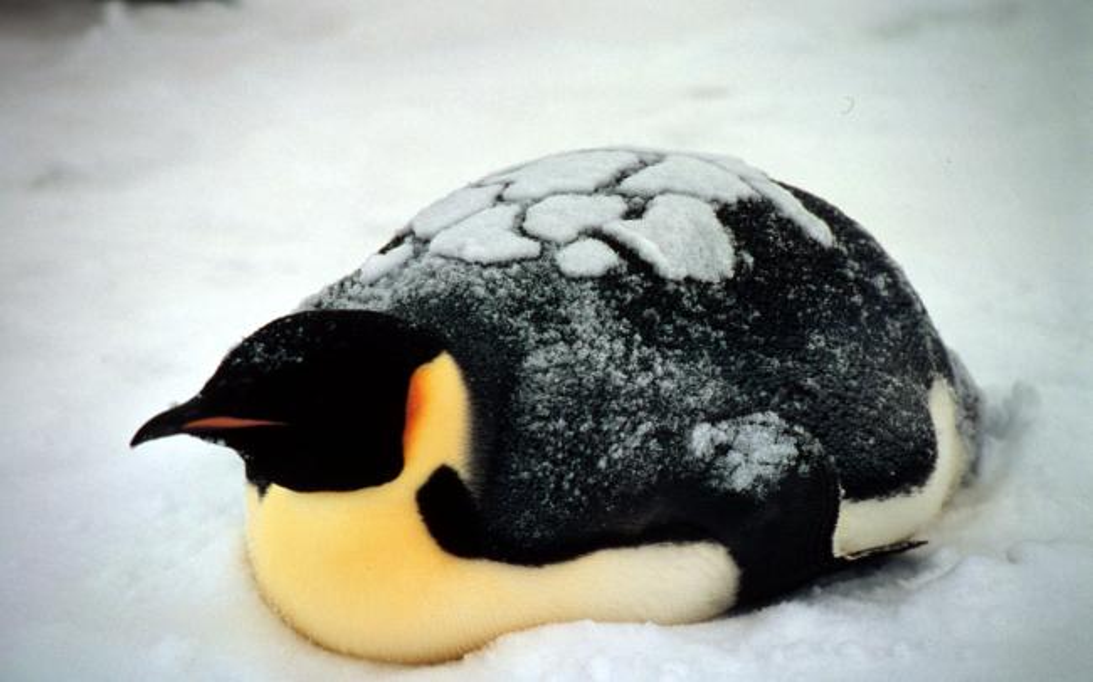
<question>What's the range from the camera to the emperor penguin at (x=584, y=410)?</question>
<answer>Close to 130.3 cm.</answer>
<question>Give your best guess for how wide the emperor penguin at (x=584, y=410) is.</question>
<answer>I'd estimate 41.9 cm.</answer>
